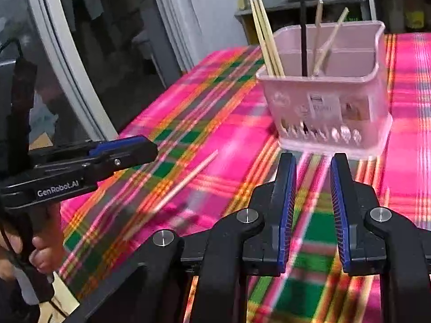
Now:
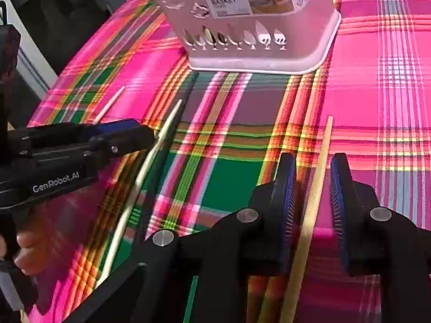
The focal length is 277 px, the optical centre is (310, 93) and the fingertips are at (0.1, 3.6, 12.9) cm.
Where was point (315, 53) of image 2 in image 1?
[377, 145]
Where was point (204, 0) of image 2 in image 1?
[308, 105]
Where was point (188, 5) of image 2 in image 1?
[292, 105]
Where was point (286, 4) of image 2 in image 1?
[366, 117]
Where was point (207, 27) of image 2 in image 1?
[304, 121]
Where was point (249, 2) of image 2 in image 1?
[341, 113]
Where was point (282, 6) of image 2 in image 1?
[363, 118]
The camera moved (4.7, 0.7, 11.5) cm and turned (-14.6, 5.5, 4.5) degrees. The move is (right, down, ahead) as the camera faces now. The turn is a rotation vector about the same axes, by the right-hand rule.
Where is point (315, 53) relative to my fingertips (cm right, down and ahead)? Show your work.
Match in image 1: (377, 145)
Lens distortion: too large to triangulate
Depth by eye ≈ 22.1 cm
Right of the camera = (x - centre x) * depth / focal length = (315 - 310) * 22.1 / 277 = 0.4 cm
Down from the camera = (y - centre y) * depth / focal length = (53 - 93) * 22.1 / 277 = -3.2 cm
From the fingertips = (right, down, depth) - fingertips = (0.4, -3.2, 22.1) - (0.1, 3.6, 12.9) = (0.3, -6.8, 9.2) cm
Between the fingers? no
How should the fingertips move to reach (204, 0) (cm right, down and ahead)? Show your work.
Match in image 1: (308, 105)
Lens distortion: too large to triangulate
Depth by eye ≈ 19.6 cm
Right of the camera ≈ -8.3 cm
Down from the camera ≈ -7.2 cm
From the fingertips = (right, down, depth) - fingertips = (-8.3, -7.2, 19.6) - (0.1, 3.6, 12.9) = (-8.4, -10.8, 6.7) cm
Between the fingers? no
